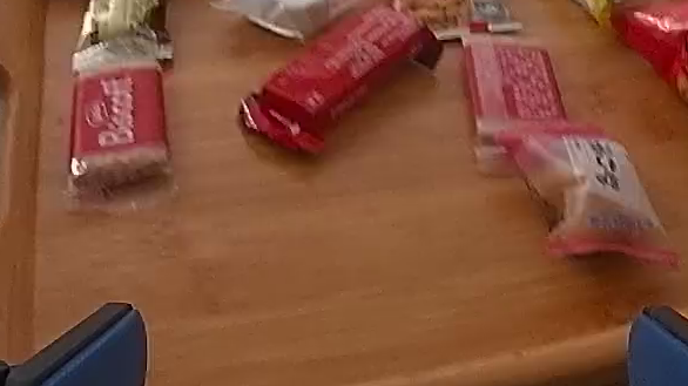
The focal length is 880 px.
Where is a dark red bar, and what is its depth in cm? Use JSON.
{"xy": [335, 74], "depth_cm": 31.1}
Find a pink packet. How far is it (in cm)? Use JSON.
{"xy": [593, 191], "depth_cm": 26.1}
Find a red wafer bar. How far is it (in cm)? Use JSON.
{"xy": [119, 134], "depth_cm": 29.0}
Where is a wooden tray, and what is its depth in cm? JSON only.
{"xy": [281, 303], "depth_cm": 25.2}
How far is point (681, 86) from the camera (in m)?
0.329
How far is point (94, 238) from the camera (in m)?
0.264
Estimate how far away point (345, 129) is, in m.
0.313
